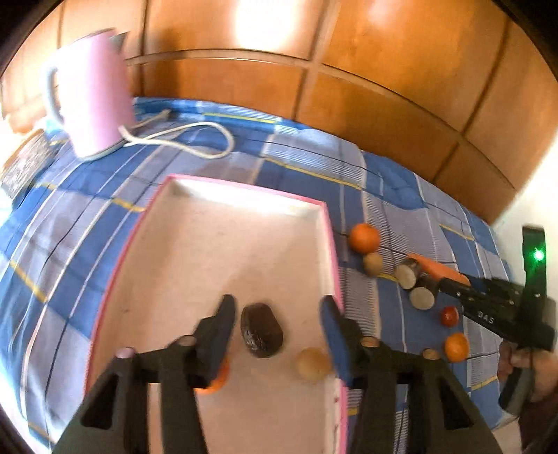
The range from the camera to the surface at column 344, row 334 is 8.0 centimeters.
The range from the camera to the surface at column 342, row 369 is 7.0 centimeters.
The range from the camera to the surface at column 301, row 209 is 24.4 centimeters.
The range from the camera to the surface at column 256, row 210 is 24.5 centimeters.
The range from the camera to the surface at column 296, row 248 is 22.6 centimeters.
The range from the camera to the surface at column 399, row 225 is 29.9 centimeters.
